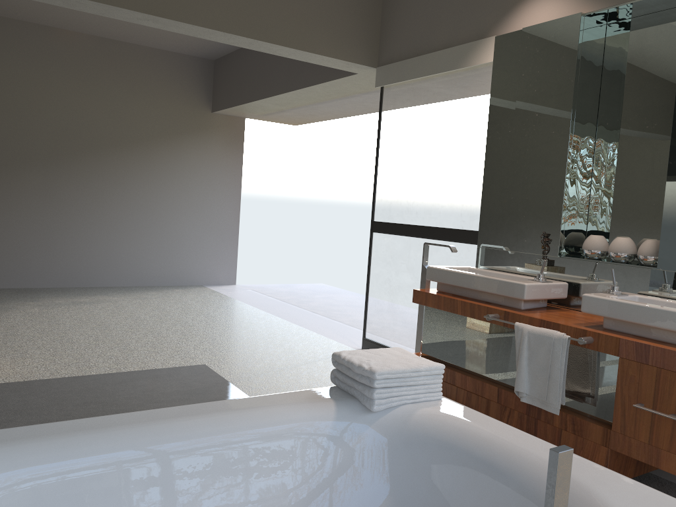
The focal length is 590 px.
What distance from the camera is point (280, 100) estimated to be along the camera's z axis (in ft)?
21.2

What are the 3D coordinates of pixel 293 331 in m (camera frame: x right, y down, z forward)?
(-0.42, 0.78, 5.45)

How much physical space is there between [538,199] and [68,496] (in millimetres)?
2773

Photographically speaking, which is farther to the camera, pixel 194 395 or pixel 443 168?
pixel 443 168

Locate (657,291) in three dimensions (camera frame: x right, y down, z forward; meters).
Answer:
(1.53, 0.21, 2.81)

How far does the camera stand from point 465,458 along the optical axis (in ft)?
5.92

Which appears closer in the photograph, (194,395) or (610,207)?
(610,207)

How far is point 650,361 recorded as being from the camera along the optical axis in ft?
7.74

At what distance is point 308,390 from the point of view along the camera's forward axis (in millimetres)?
2121

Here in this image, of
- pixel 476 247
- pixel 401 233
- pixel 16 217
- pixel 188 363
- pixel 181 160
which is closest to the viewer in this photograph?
pixel 188 363

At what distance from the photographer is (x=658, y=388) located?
2.33m

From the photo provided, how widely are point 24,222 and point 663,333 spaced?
6557 mm

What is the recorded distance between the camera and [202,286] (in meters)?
7.80

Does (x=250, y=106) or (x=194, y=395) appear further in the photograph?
(x=250, y=106)

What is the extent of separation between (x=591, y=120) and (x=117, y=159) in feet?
18.7

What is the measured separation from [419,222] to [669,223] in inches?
168

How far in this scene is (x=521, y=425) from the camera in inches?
113

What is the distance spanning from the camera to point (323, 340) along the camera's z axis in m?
5.16

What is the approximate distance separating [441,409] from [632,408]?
0.96 m

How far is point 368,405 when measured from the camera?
1.99 m

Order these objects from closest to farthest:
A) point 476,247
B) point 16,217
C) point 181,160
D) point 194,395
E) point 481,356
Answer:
point 481,356 → point 194,395 → point 476,247 → point 16,217 → point 181,160

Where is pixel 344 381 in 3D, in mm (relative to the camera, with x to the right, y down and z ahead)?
(23, 489, 2133)

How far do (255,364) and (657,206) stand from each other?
276 centimetres
